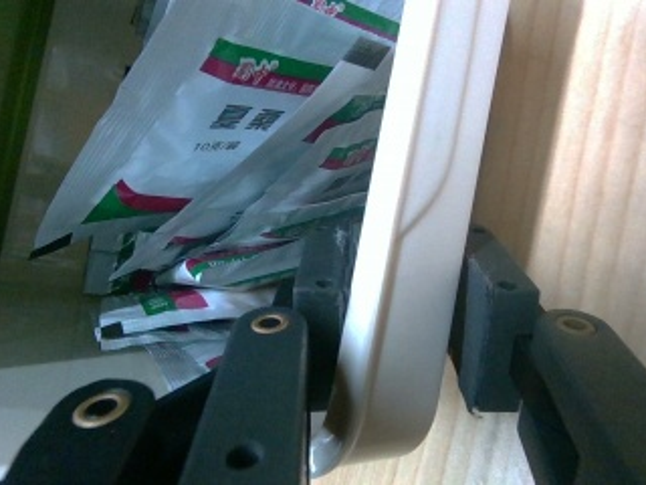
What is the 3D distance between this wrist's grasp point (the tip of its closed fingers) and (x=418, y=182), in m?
0.038

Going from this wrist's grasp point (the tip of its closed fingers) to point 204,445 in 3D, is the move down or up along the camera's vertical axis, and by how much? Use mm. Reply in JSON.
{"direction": "down", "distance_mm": 16}

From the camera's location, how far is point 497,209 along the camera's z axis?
0.401 ft

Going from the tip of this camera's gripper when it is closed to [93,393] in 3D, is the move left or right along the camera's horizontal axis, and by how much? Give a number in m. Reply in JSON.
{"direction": "left", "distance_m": 0.050}

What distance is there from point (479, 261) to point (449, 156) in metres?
0.021

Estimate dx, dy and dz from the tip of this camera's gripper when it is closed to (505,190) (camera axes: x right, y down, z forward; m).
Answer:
(0.034, -0.022, 0.008)

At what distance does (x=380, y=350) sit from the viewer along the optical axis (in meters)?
0.079

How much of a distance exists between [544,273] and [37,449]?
4.13 inches

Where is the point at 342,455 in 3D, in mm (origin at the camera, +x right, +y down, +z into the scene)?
(4, 39, 80)

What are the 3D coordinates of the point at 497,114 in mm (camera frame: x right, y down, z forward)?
(52, -38, 127)

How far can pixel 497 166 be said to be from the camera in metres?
0.124

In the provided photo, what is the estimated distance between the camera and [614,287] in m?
0.091

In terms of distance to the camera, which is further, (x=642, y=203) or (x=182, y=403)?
(x=642, y=203)

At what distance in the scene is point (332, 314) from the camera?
80 millimetres

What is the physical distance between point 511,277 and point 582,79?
6.4cm

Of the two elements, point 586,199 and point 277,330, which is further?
point 586,199

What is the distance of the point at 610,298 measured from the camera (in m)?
0.092

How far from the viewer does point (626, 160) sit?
0.305 feet

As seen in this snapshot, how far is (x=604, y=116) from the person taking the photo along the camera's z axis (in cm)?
9.9

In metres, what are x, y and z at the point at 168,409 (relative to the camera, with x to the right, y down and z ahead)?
(-0.022, 0.024, 0.065)

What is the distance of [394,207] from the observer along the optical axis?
0.078 metres

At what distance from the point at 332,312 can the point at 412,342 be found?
0.016 meters

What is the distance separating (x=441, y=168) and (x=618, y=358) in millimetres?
42

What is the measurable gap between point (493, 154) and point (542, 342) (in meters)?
0.075
